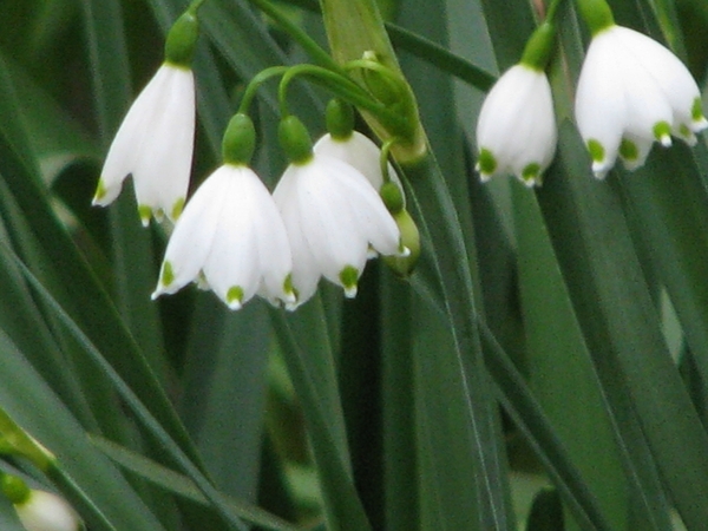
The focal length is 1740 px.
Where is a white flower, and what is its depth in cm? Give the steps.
Location: (155, 146)
Edges: (143, 223), (177, 66)
Span in the image = √((177 - 143)² + (223 - 66)²) = 161 px
Real span ≈ 1.8 cm
Depth = focal length × real span / span in the image = 1740 × 1.8 / 161 = 19.5 cm
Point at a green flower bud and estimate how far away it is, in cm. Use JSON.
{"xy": [407, 243], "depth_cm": 19.9}
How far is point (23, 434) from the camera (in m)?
0.21
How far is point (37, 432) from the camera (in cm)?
20.6
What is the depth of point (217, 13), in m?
0.24
